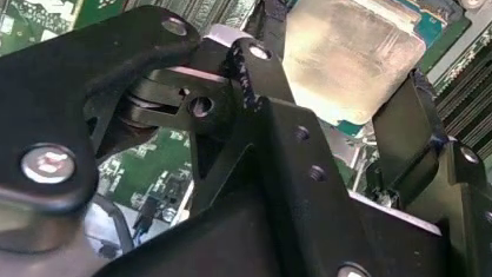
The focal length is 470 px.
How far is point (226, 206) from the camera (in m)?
0.07
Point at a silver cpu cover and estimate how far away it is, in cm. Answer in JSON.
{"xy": [353, 46], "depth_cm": 14.1}
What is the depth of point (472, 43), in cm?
17.3
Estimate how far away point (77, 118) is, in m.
0.07
